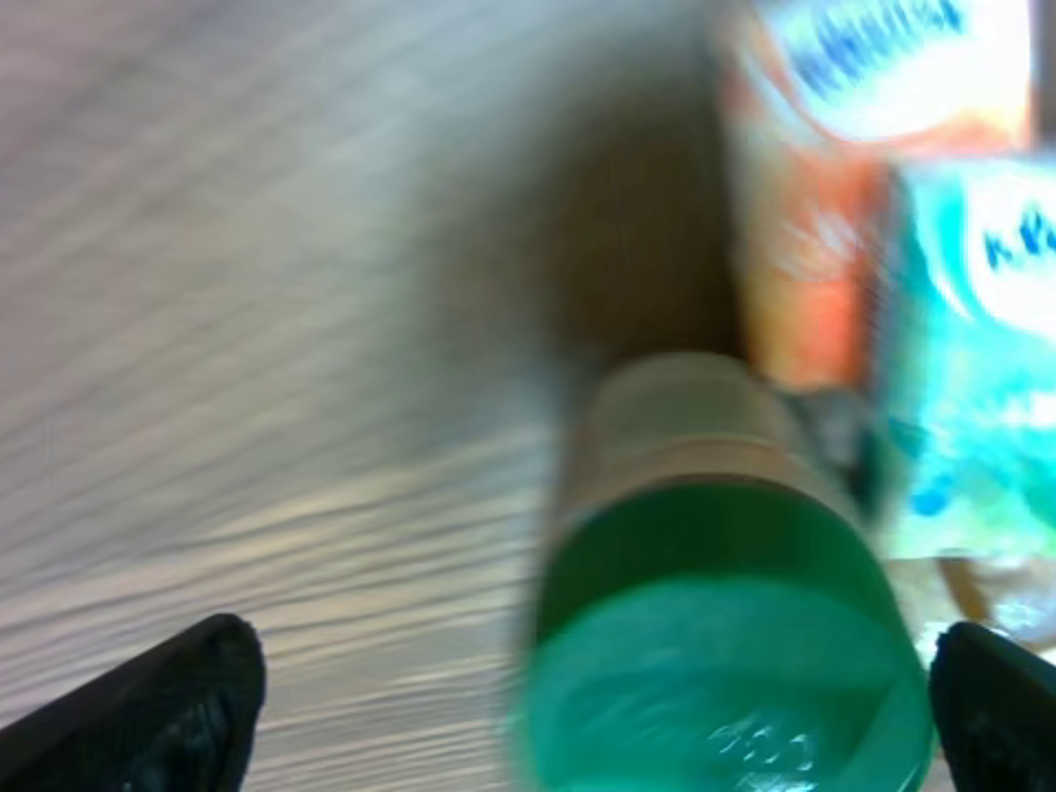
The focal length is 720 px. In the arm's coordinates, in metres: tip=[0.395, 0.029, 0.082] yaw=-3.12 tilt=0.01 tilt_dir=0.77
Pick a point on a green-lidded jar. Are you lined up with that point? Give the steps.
Green-lidded jar: pixel (727, 678)
Going straight down, the gripper lands at: (599, 642)
Offset right in the image ≈ 0.018 m
Offset up in the image ≈ -0.006 m
Image right, in the arm's axes = (cos(yaw), sin(yaw)) = (cos(-3.12), sin(-3.12)) = (-1.000, -0.022)
Image up, in the arm's axes = (-sin(yaw), cos(yaw)) = (0.022, -1.000)
Move = offset right · image right + offset up · image up = 0.018 · (-1.000, -0.022) + (-0.006) · (0.022, -1.000) = (-0.018, 0.006) m
Target = tip + move = (0.395, 0.029) + (-0.018, 0.006) = (0.377, 0.035) m
Length of the move = √((-0.018)² + 0.006²) = 0.019 m
Lined up (within 0.02 m)? 0.019 < 0.02, so yes
